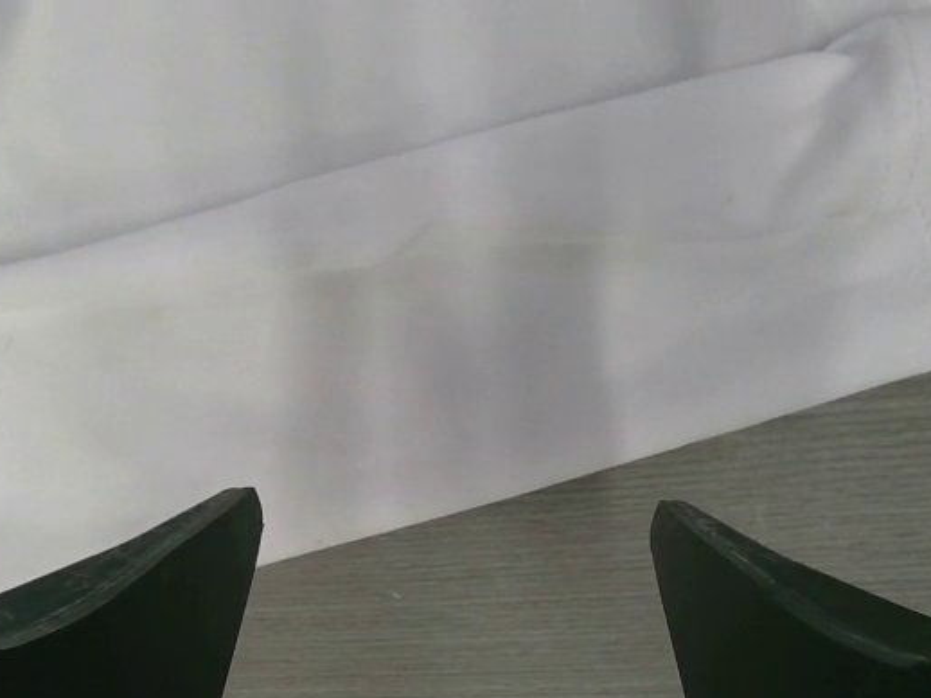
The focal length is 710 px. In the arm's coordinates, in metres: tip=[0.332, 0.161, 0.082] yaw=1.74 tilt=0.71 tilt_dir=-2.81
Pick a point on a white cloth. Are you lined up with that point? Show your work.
White cloth: at (387, 265)
Where the gripper would land, going straight down: (484, 454)
Gap right in the image: about -0.029 m
Gap up in the image: about 0.056 m
Image right, in the arm's axes = (cos(yaw), sin(yaw)) = (cos(1.74), sin(1.74)) = (-0.168, 0.986)
Image up, in the arm's axes = (-sin(yaw), cos(yaw)) = (-0.986, -0.168)
Move = gap right * image right + gap up * image up = -0.029 * (-0.168, 0.986) + 0.056 * (-0.986, -0.168) = (-0.050, -0.038) m
New position = tip + move = (0.332, 0.161) + (-0.050, -0.038) = (0.282, 0.123) m
Distance to move = sqrt((-0.050)^2 + (-0.038)^2) = 0.063 m
Lined up (within 0.02 m)? 0.063 >= 0.02, so no
